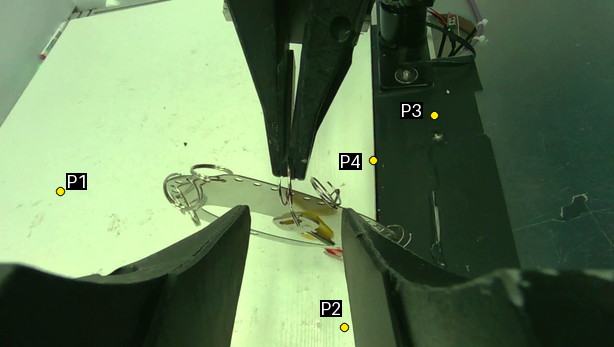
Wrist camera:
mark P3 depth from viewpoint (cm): 39.4
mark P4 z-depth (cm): 38.8
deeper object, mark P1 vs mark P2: mark P1
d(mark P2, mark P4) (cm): 19.3
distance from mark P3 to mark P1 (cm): 56.2
